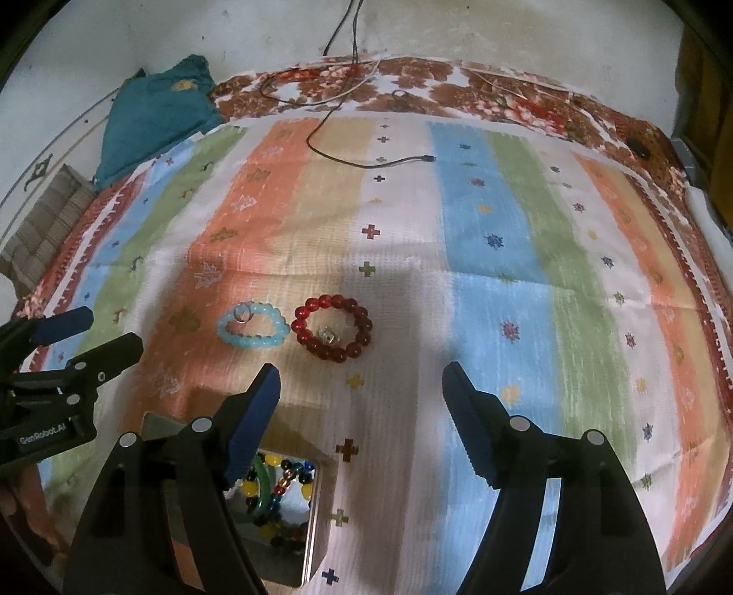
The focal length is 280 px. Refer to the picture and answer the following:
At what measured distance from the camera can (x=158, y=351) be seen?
0.236 m

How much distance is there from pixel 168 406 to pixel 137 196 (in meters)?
0.483

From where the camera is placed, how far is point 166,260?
30.5 cm

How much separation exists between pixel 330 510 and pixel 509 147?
0.602 m

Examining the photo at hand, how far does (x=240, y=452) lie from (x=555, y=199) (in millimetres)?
480

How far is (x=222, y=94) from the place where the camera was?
61.6 cm

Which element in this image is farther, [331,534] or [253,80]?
[253,80]

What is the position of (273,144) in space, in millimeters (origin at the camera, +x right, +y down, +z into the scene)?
(-169, -284, 441)

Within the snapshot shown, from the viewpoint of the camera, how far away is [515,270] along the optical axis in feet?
0.895

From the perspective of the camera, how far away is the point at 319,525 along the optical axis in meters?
0.154

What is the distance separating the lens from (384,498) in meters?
0.173

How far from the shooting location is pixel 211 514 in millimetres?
41

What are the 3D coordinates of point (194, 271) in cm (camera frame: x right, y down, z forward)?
(-21.0, -3.5, 29.8)

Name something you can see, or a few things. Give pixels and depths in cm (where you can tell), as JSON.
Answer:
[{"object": "blue bracelet", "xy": [253, 326]}, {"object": "green bangle", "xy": [262, 485]}, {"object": "red bracelet", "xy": [333, 327]}, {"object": "open metal tin", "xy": [316, 527], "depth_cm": 15.0}]

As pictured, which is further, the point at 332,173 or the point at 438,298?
the point at 332,173

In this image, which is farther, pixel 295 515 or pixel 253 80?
pixel 253 80

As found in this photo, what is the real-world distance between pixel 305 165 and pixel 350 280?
23.4cm

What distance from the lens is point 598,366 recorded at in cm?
21.4
